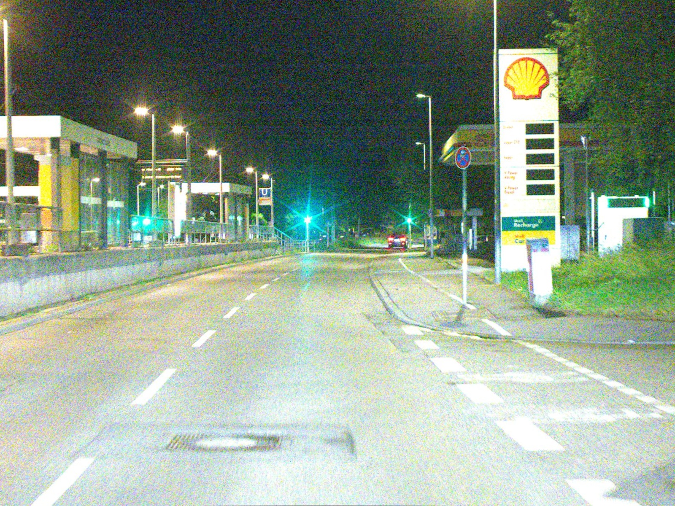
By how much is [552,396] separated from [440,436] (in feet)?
9.16

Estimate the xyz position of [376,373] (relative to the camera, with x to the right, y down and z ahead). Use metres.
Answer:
(0.41, 1.27, 15.35)

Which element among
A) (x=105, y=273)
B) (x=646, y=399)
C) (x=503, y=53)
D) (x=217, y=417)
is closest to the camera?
(x=217, y=417)

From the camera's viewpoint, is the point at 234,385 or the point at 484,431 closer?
the point at 484,431

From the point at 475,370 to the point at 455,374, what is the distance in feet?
1.70

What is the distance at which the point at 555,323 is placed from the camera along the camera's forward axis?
22081 millimetres

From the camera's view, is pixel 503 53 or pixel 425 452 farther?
pixel 503 53

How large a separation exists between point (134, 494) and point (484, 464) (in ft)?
7.61

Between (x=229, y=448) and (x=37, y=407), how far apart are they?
264cm

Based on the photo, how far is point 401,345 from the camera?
19.1 metres

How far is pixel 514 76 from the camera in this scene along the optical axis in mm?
38471

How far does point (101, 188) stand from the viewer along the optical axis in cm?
3325

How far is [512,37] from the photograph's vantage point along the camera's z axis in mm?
34131

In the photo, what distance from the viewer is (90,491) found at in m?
8.22

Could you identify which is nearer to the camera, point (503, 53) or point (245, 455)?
point (245, 455)

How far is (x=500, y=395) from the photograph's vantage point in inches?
520

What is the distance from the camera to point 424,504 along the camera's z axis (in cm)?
788

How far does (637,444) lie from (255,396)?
4060 mm

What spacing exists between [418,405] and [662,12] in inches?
508

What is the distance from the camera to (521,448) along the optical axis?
9922 millimetres

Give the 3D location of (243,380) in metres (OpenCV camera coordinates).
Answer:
(-0.93, 1.26, 14.33)

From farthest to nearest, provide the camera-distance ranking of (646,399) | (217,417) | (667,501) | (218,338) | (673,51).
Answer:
(673,51)
(218,338)
(646,399)
(217,417)
(667,501)

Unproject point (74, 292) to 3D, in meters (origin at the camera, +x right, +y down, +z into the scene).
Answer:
(-5.13, 0.75, 28.06)
